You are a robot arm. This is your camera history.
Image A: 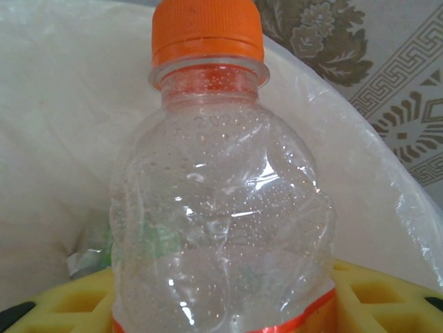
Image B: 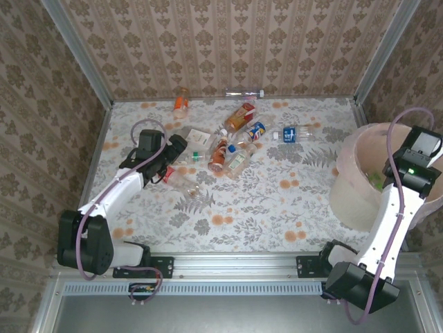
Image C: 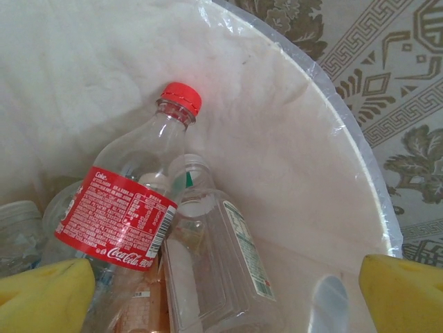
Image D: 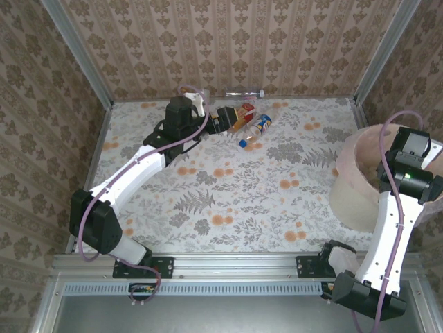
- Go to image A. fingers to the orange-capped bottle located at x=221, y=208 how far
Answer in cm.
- Estimated at 3.8 cm.
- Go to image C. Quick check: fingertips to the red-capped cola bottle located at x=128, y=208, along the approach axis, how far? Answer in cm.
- Close to 6.0 cm.
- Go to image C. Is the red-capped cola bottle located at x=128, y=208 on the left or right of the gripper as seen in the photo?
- The red-capped cola bottle located at x=128, y=208? left.
